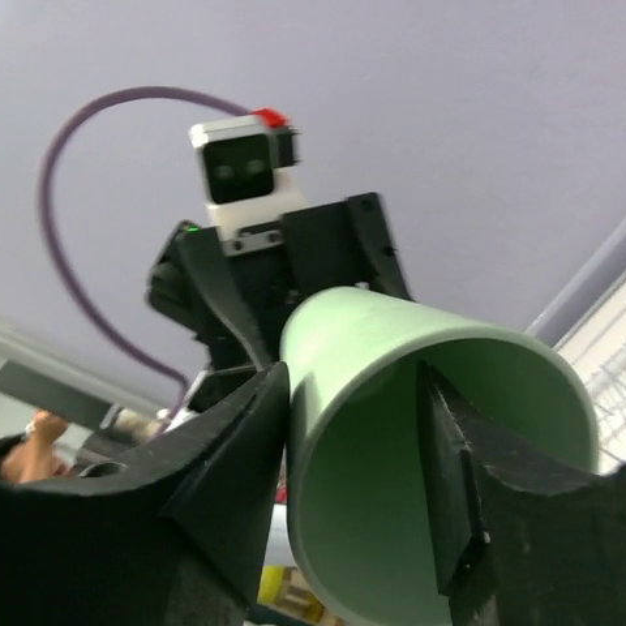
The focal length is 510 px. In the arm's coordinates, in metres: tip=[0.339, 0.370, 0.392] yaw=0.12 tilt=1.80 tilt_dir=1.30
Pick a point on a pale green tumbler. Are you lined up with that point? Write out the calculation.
Pale green tumbler: pixel (352, 342)
Spot straight below the gripper: (352, 373)
Offset right in the image ≈ 0.013 m
Offset up in the image ≈ -0.010 m (measured in the arm's xy plane; from this camera angle, the point appears above the landing spot)
Image right, in the arm's axes = (cos(yaw), sin(yaw)) = (cos(0.12), sin(0.12)) = (0.993, 0.120)
Image up, in the arm's axes = (-sin(yaw), cos(yaw)) = (-0.120, 0.993)
Move = offset right × image right + offset up × image up = 0.013 × (0.993, 0.120) + (-0.010) × (-0.120, 0.993) = (0.014, -0.008) m
New position = tip + move = (0.339, 0.370) + (0.014, -0.008) = (0.353, 0.362) m
Distance to move = √(0.014² + (-0.008)²) = 0.016 m
Lined up (within 0.02 m)? 0.016 < 0.02, so yes
